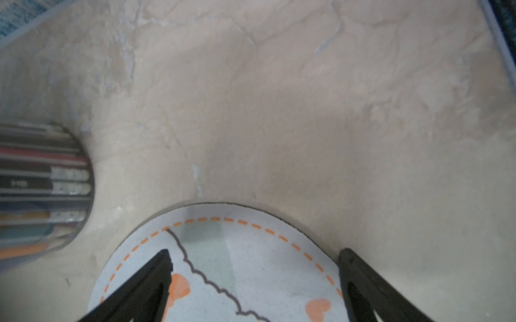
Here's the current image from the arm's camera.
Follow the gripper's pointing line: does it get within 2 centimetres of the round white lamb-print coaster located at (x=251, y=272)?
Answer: yep
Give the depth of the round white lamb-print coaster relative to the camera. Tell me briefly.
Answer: I'd say 9.9 centimetres.
